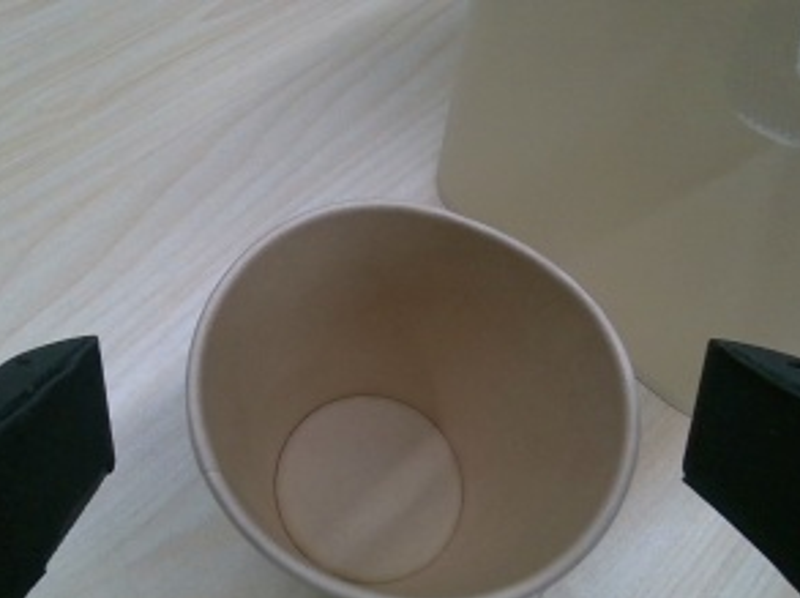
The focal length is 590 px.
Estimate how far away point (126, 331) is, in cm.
19.2
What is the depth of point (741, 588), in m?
0.16
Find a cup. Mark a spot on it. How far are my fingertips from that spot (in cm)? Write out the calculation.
Where the fingertips would meet: pixel (394, 367), depth ≈ 11.4 cm
Cup: pixel (408, 410), depth ≈ 18.2 cm
Ahead = object depth - fingertip depth = 18.2 - 11.4 = 6.8 cm
Right of the fingertips ≈ 1.0 cm
Down from the fingertips ≈ 1.8 cm
Straight-line distance = √(ahead² + right² + down²) = √(6.8² + 1.0² + 1.8²) = 7.1 cm
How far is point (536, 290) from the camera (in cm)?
11.7
